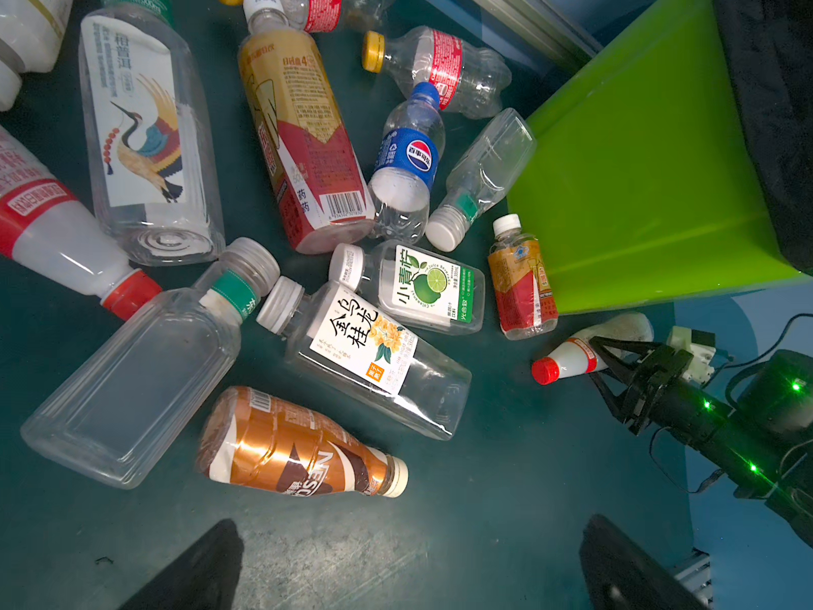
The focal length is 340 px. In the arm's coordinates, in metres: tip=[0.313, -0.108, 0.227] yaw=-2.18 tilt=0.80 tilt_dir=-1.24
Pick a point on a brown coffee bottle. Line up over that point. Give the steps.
Brown coffee bottle: at (294, 448)
Spot straight below the gripper: (287, 442)
Error right in the image ≈ 0.005 m
Error up in the image ≈ -0.004 m
Image right, in the arm's axes = (cos(yaw), sin(yaw)) = (cos(-2.18), sin(-2.18)) = (-0.572, -0.820)
Image up, in the arm's axes = (-sin(yaw), cos(yaw)) = (0.820, -0.572)
Move = error right × image right + error up × image up = 0.005 × (-0.572, -0.820) + (-0.004) × (0.820, -0.572) = (-0.006, -0.002) m
Goal = tip + move = (0.313, -0.108) + (-0.006, -0.002) = (0.307, -0.110) m
Length of the move = √((-0.006)² + (-0.002)²) = 0.006 m
Lined up to begin with (within 0.02 m)? 0.006 < 0.02, so yes
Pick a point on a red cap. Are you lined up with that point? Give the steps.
Red cap: at (545, 370)
Spot straight below the gripper: (287, 442)
Error right in the image ≈ 0.304 m
Error up in the image ≈ 0.047 m
Image right, in the arm's axes = (cos(yaw), sin(yaw)) = (cos(-2.18), sin(-2.18)) = (-0.572, -0.820)
Image up, in the arm's axes = (-sin(yaw), cos(yaw)) = (0.820, -0.572)
Move = error right × image right + error up × image up = 0.304 × (-0.572, -0.820) + 0.047 × (0.820, -0.572) = (-0.135, -0.276) m
Goal = tip + move = (0.313, -0.108) + (-0.135, -0.276) = (0.178, -0.384) m
Length of the move = √((-0.135)² + (-0.276)²) = 0.307 m
Lined up (within 0.02 m)? 0.307 ≥ 0.02, so no
